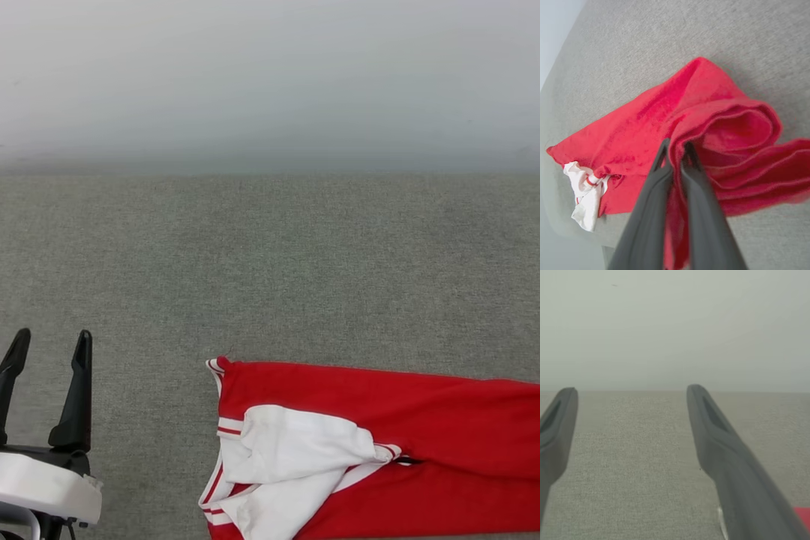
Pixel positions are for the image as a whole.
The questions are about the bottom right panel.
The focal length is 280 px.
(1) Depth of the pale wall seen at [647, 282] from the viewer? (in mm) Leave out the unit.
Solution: 552
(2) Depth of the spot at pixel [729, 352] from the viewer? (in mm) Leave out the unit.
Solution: 675
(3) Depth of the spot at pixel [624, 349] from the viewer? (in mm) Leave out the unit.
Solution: 618
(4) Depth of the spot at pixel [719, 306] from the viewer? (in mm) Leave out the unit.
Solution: 610
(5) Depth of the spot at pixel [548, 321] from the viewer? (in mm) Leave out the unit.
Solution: 554
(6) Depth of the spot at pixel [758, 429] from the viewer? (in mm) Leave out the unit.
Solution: 423
